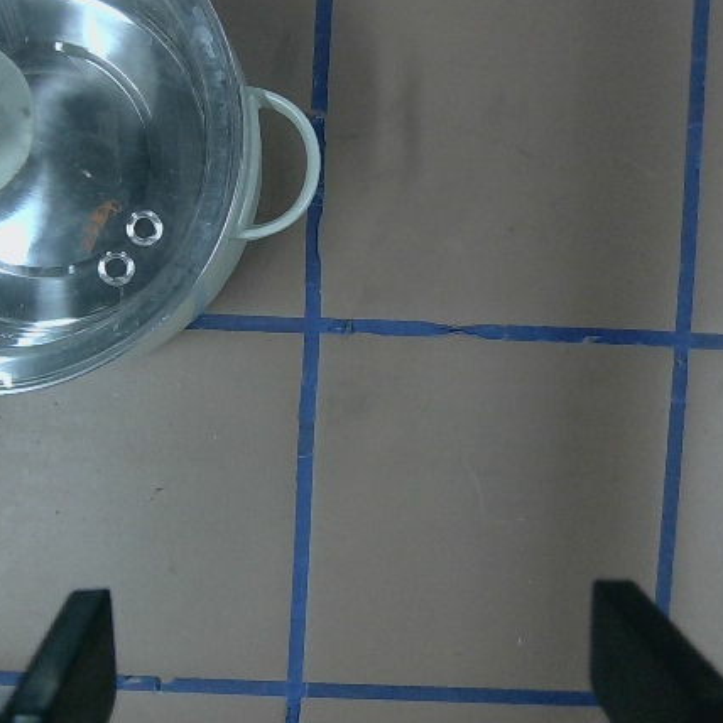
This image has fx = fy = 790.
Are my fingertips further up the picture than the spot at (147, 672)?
Yes
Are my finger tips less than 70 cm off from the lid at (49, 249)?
Yes
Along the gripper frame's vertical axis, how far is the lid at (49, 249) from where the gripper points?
Up by 6.6 cm
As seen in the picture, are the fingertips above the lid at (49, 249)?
No
